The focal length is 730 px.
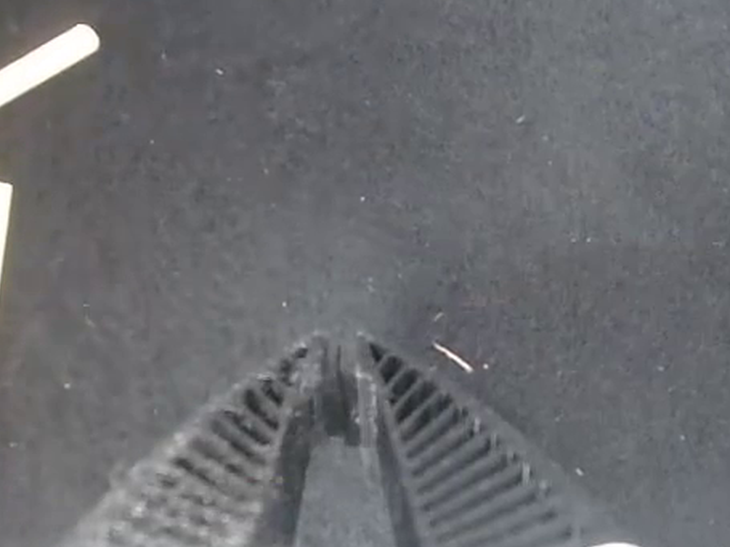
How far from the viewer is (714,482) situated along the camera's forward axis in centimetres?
14.2

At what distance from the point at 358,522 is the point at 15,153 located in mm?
103

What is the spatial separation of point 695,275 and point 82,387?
12.6cm

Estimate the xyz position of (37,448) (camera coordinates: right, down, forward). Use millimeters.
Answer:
(-66, 35, 152)

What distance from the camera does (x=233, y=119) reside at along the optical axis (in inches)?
6.00

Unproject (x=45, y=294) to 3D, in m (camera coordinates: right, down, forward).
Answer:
(-0.065, 0.004, 0.154)

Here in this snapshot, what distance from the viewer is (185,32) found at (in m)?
0.154

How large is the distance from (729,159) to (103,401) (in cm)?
13.6

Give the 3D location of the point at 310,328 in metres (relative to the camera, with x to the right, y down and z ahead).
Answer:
(-0.011, 0.011, 0.149)

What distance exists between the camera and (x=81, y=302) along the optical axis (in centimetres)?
15.3

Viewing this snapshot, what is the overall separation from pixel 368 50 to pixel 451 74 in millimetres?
18

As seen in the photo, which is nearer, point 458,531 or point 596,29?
point 458,531

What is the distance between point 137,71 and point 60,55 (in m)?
0.017

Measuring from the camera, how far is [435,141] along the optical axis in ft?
0.488

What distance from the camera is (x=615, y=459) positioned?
0.471 feet

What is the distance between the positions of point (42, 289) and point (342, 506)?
75mm

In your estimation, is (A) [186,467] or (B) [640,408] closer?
(A) [186,467]

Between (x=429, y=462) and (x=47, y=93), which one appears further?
(x=47, y=93)

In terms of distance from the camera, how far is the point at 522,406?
0.145m

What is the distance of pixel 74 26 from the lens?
156 millimetres

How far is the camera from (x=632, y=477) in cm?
14.3
